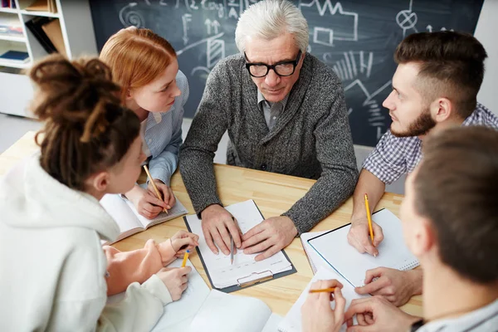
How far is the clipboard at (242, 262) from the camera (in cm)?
113.9
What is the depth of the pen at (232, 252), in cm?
120.5
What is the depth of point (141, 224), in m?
1.310
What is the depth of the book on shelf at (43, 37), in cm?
285.7
